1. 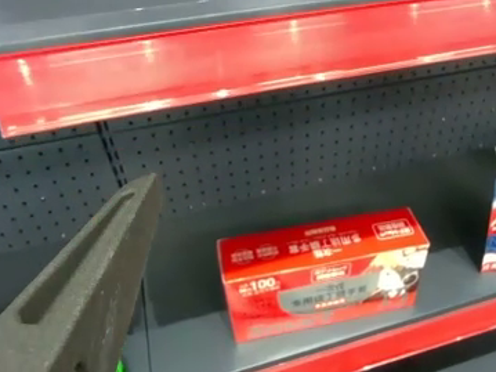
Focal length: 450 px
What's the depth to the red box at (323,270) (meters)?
0.496
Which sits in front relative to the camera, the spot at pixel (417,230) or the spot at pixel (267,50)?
spot at pixel (267,50)
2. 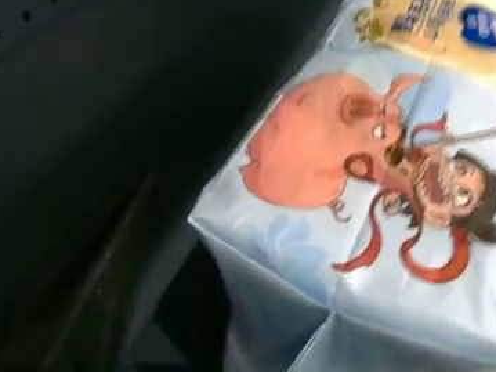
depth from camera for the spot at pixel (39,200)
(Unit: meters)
0.247
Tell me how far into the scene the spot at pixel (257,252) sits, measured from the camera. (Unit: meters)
0.095
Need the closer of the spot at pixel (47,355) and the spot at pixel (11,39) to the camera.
spot at pixel (47,355)
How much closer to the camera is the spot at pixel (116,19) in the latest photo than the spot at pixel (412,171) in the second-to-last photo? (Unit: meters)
0.436
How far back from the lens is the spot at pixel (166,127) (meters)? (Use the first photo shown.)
0.683
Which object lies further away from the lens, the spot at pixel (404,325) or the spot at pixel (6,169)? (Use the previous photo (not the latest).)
spot at pixel (6,169)
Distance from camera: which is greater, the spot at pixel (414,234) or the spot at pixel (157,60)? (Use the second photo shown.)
spot at pixel (157,60)
